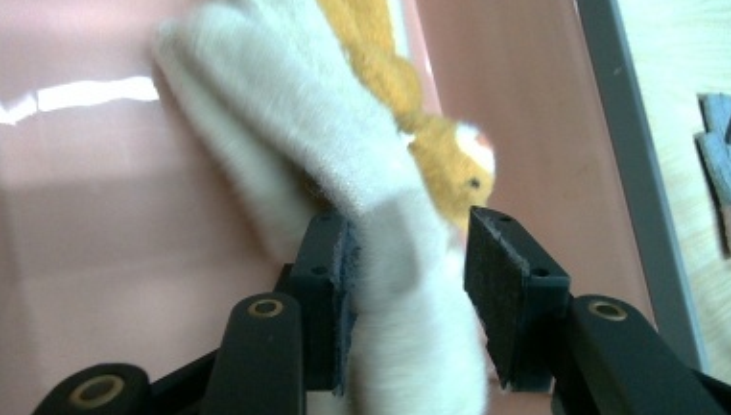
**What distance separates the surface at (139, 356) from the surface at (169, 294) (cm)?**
2 centimeters.

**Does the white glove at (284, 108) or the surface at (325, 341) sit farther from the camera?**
The white glove at (284, 108).

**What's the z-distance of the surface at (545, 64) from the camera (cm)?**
16 centimeters.

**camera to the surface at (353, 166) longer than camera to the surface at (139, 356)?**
No.

